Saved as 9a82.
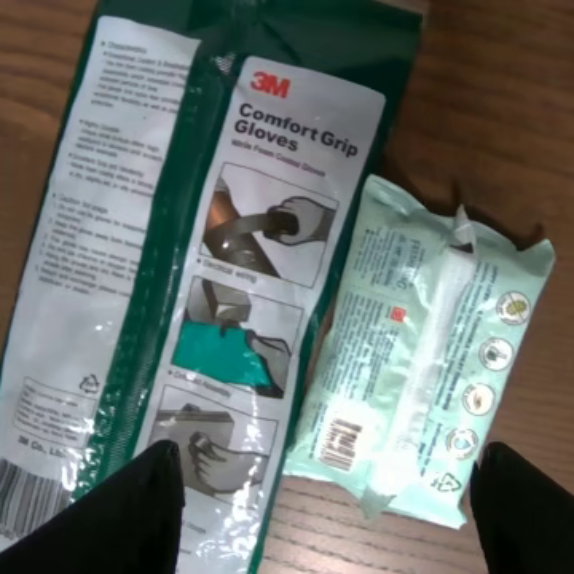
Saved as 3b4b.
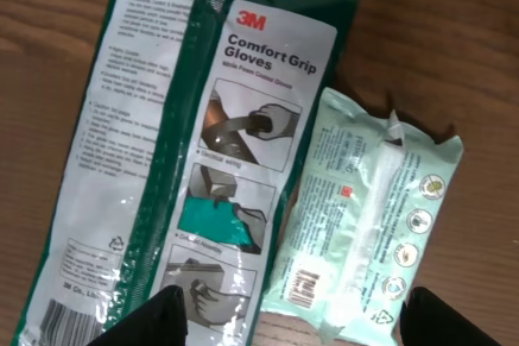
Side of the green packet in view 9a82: right.
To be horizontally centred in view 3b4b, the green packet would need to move left.
